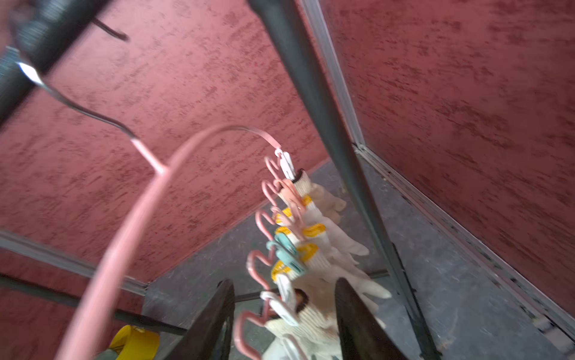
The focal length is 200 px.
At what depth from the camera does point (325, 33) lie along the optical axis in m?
0.595

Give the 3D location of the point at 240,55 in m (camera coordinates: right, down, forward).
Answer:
(-0.125, -0.327, 0.587)

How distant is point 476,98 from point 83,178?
39.44 inches

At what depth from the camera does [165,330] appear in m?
0.509

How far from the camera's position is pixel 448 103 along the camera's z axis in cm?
34.4

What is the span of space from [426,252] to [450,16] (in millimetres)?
449

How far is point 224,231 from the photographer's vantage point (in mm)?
918

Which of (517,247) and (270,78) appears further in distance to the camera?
(270,78)

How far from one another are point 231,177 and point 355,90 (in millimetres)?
528

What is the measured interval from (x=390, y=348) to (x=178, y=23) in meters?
0.679

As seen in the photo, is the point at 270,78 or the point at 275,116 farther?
the point at 275,116

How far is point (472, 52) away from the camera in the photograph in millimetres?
264

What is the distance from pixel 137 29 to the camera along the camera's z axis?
0.495 meters

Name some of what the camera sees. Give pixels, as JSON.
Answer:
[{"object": "pink hanger", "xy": [124, 249]}]

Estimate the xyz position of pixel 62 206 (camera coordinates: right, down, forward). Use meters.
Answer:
(-0.751, 0.097, 0.682)

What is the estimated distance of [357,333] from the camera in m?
0.067

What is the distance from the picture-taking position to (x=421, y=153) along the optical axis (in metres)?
0.505

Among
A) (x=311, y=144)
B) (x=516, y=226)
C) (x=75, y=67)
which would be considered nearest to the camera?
(x=516, y=226)
